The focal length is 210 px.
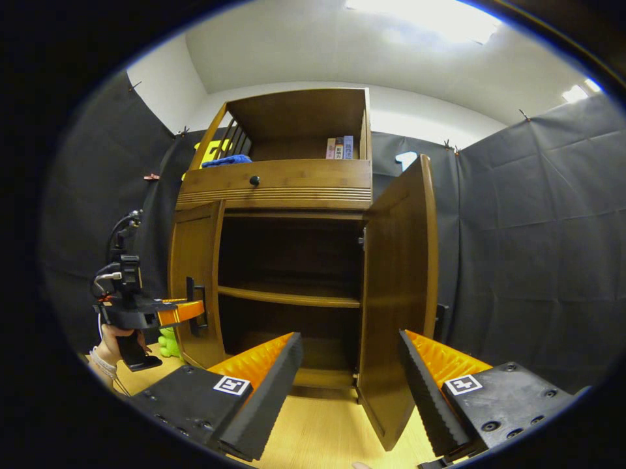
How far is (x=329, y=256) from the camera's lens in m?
0.830

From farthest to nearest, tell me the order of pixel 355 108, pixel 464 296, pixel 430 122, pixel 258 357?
1. pixel 430 122
2. pixel 464 296
3. pixel 355 108
4. pixel 258 357

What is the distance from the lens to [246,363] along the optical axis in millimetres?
92

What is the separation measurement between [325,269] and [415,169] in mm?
682

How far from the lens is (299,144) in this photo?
3.211 feet

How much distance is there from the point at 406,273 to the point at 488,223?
99.9 cm

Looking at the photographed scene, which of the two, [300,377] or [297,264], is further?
[297,264]

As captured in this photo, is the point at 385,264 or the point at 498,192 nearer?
the point at 385,264

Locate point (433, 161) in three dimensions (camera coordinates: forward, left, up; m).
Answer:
(1.088, -0.741, 0.535)

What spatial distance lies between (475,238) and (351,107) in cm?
97.5

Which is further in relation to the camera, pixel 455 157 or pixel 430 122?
pixel 430 122

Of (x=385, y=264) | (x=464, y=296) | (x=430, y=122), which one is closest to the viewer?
(x=385, y=264)

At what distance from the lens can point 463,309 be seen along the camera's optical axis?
2.819 feet

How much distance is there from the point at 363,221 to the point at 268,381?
42.7 cm

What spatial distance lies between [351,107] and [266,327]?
1.104 m

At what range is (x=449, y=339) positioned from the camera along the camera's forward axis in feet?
2.943

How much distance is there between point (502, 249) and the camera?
2.259 ft

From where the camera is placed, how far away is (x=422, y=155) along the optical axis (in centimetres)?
17.0

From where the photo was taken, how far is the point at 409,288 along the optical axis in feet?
0.624

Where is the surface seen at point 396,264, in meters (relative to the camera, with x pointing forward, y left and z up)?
(0.239, -0.102, -0.041)

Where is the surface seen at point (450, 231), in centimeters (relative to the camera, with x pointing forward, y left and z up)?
(99.8, -76.8, 2.3)

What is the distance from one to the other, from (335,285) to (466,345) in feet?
2.880

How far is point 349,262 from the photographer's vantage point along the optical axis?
0.825 meters
